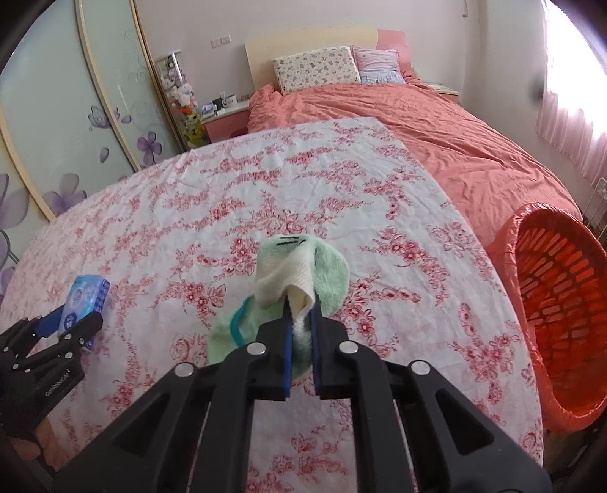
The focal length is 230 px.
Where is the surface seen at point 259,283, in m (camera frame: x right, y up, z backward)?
(-0.022, -0.019, -0.122)

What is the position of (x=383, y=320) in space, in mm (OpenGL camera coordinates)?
(50, -44, -131)

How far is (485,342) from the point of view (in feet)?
0.345

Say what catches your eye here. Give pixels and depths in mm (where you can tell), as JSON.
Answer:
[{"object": "orange slotted basket", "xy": [561, 303]}, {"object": "orange duvet", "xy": [436, 125], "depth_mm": 912}]

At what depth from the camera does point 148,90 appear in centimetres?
136.7

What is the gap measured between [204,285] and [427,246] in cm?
17.5

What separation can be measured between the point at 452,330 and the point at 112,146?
1.784m

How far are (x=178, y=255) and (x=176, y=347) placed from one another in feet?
0.295

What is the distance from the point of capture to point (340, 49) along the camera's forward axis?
4.600 ft

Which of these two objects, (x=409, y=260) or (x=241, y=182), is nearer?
(x=409, y=260)

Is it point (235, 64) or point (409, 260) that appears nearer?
point (409, 260)

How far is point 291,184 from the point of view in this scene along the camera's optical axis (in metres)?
0.236

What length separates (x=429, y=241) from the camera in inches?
6.43

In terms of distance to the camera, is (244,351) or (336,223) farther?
(336,223)

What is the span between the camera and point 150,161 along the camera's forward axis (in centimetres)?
148.7

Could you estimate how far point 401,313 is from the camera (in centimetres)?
13.2

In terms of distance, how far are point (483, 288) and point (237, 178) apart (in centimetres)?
27.2

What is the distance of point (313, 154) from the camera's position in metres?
0.273
